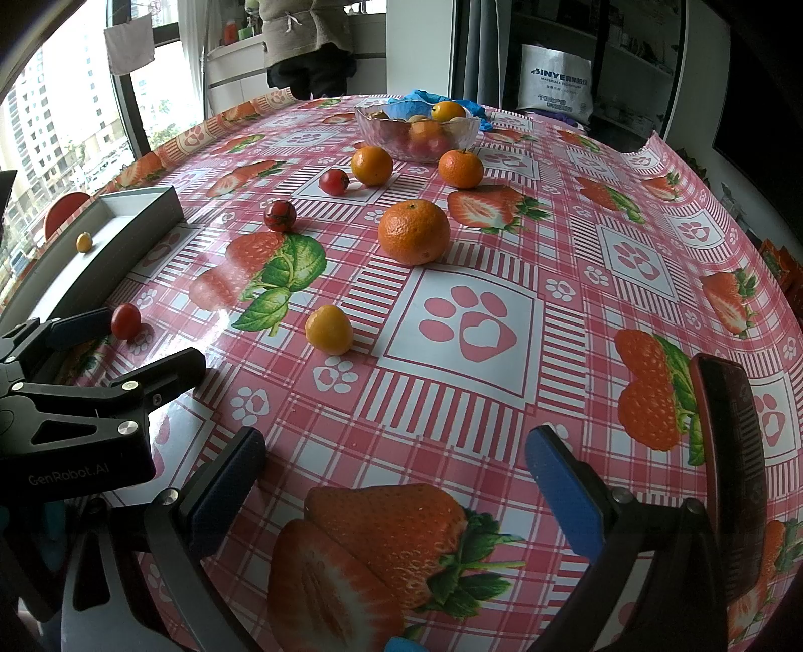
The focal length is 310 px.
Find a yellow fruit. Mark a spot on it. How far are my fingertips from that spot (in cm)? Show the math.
Where the fingertips would meet: at (396, 427), depth ≈ 12.9 cm
Yellow fruit: at (327, 329), depth ≈ 12.7 cm
Ahead = object depth − fingertip depth = 12.7 − 12.9 = -0.2 cm
Right of the fingertips ≈ -2.9 cm
Down from the fingertips ≈ -4.2 cm
Straight-line distance = √(ahead² + right² + down²) = √((-0.2)² + (-2.9)² + (-4.2)²) = 5.1 cm
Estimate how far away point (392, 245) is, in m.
0.157
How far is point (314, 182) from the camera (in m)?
0.245
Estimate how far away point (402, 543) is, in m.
0.091
